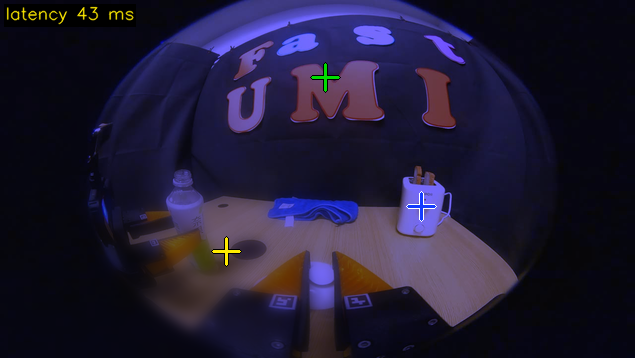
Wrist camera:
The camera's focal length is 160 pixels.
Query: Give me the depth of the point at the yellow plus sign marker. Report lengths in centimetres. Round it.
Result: about 31 cm
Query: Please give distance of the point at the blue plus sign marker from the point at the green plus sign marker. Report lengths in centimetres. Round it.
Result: about 60 cm
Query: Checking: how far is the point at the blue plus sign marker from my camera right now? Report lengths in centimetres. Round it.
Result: about 33 cm
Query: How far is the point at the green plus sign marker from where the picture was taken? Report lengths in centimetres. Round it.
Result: about 49 cm
